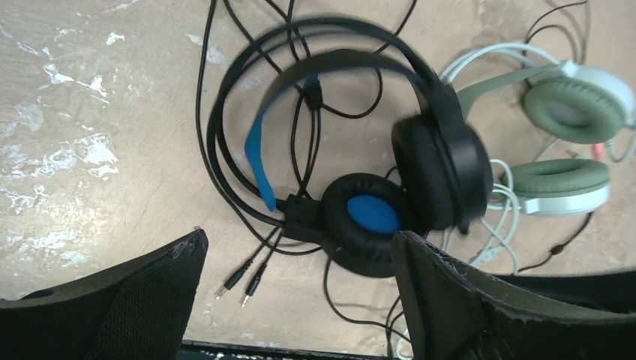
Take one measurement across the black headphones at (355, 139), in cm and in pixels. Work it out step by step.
Physical size ≈ 18.0 cm
Opposite edges: (272, 210), (435, 74)
Apparent size = √((435 − 272)² + (210 − 74)²) = 212 px
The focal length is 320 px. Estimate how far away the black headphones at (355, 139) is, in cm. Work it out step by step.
Depth = focal length × physical size ÷ apparent size = 320 × 18.0 ÷ 212 = 27.2 cm
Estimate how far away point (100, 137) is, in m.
0.253
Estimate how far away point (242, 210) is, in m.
0.304
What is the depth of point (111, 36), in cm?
24.4
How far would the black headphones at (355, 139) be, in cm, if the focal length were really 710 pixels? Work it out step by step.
Depth = focal length × physical size ÷ apparent size = 710 × 18.0 ÷ 212 = 60.3 cm
